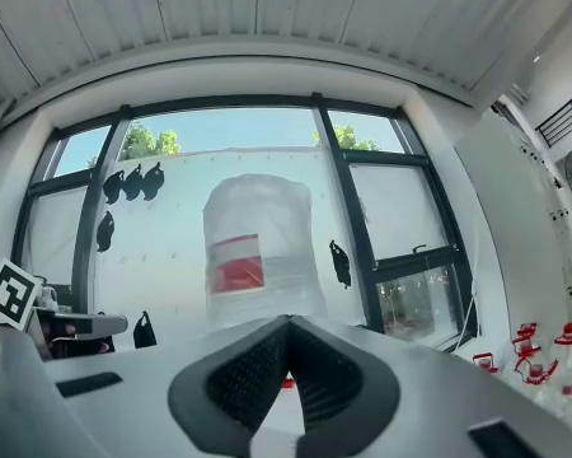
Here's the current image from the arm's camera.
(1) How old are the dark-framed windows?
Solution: The age of the windows cannot be determined from the photograph.
(2) The spot at pixel [281, 112] vs the bottle seen at [256, 256], which is nearer the lens?
Solution: the bottle seen at [256, 256]
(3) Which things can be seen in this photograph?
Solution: The photograph shows a gripper with dark textured fingers, a large translucent container with a red and white label, dark-framed windows, several black objects against the pale panel, a black-and-white marker, clear containers with red tops, and trees outside.
(4) How far away from the viewer does the spot at pixel [359, 154] sit, in metres?
Solution: 1.341 m
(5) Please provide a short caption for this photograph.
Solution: Robot gripper facing a bright window
